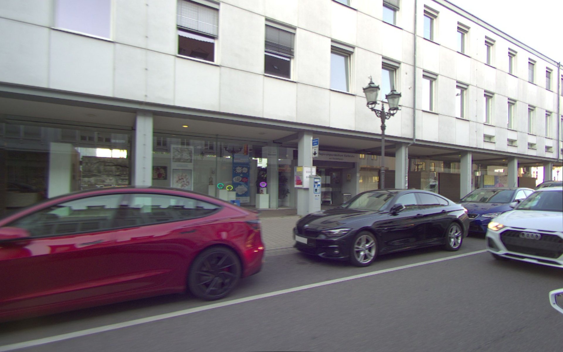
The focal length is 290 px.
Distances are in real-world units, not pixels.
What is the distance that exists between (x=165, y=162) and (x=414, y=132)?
12.9 m

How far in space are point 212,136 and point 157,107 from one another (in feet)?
15.4

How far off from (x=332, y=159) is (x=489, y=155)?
15176 mm

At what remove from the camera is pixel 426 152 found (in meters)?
20.6

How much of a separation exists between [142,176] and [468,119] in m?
18.7

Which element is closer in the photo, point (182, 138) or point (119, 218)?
point (119, 218)

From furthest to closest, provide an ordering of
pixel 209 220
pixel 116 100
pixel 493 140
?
pixel 493 140
pixel 116 100
pixel 209 220

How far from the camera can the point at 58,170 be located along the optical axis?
33.8 ft

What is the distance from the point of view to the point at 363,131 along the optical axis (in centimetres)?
1367

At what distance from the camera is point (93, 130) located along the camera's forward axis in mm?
12475

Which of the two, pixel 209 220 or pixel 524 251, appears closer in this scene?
pixel 209 220

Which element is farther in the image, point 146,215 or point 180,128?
point 180,128

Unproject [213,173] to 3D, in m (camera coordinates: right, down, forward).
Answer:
(-3.71, -0.24, 15.28)

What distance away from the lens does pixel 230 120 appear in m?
10.9

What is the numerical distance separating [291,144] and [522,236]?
39.9ft

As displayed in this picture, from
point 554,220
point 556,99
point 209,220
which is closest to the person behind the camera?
point 209,220

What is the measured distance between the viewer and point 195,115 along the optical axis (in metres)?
9.98

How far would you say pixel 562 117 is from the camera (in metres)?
26.0

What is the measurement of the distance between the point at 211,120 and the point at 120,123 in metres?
3.71

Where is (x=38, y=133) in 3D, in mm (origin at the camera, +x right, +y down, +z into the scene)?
(-11425, -2014, 13465)

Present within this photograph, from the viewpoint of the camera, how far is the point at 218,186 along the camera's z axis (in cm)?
1416

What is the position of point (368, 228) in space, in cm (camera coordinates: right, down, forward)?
(163, 94, 557)

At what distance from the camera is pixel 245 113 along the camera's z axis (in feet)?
34.7
